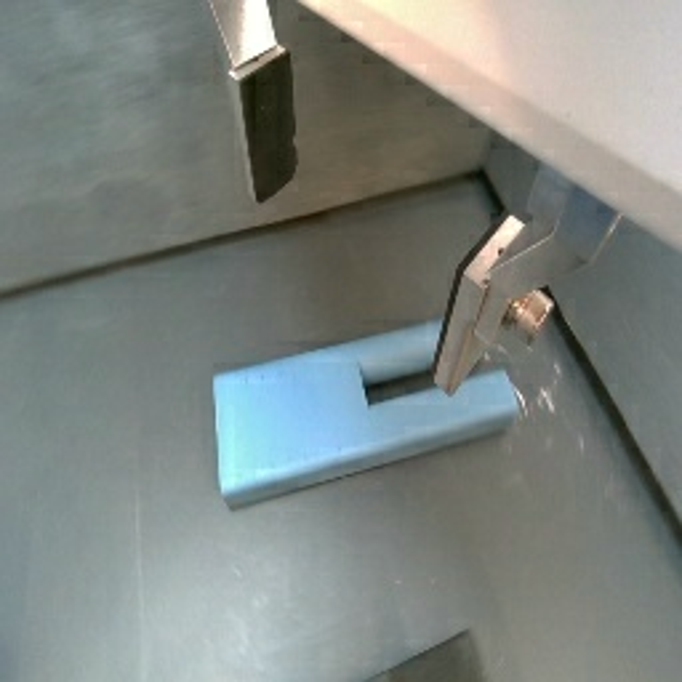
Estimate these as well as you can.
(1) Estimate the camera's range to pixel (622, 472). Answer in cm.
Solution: 21.5 cm, roughly.
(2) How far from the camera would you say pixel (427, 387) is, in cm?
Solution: The camera is 23.4 cm from pixel (427, 387).
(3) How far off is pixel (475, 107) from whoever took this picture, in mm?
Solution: Looks like 77 mm.
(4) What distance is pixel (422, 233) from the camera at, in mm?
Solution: Around 286 mm.
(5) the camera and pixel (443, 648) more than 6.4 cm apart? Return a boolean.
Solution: true
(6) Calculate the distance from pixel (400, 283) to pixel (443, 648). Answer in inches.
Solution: I get 6.3 in.
